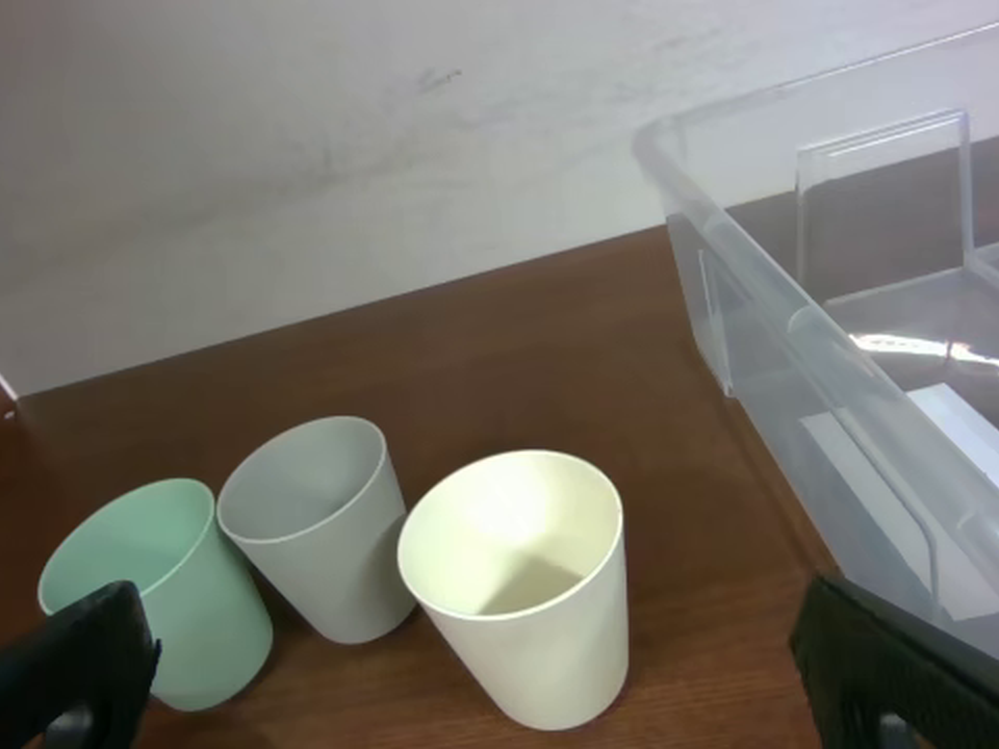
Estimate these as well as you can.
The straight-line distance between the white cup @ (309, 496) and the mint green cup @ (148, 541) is 7.9 cm.
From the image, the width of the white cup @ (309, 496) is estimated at 6.7 cm.
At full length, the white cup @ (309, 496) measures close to 10.1 cm.
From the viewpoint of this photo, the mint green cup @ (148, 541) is 32.5 cm away.
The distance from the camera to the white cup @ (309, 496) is 33.1 cm.
